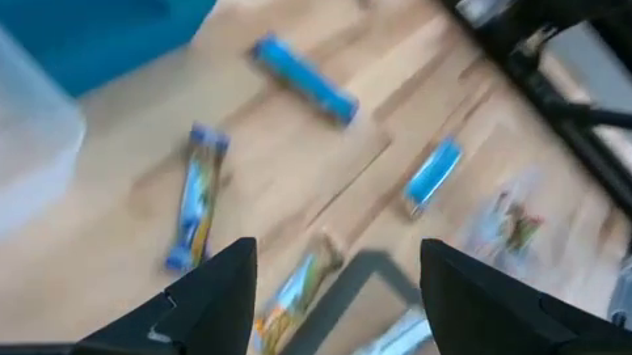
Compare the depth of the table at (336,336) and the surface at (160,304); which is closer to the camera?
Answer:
the surface at (160,304)
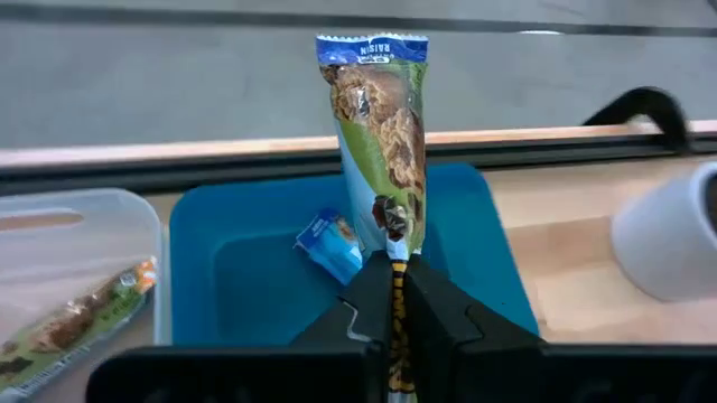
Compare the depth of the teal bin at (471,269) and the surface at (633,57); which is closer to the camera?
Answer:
the teal bin at (471,269)
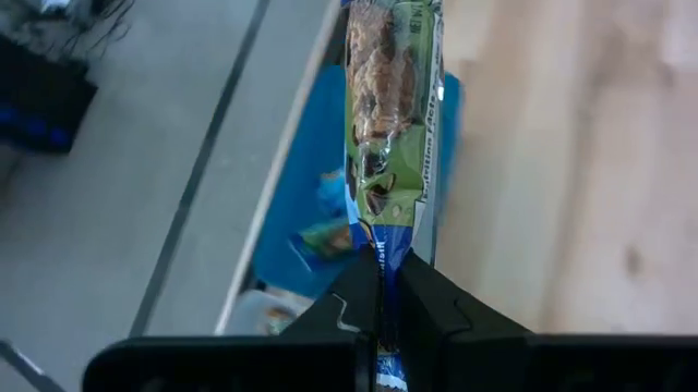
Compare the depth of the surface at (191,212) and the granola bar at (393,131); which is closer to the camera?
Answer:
the granola bar at (393,131)
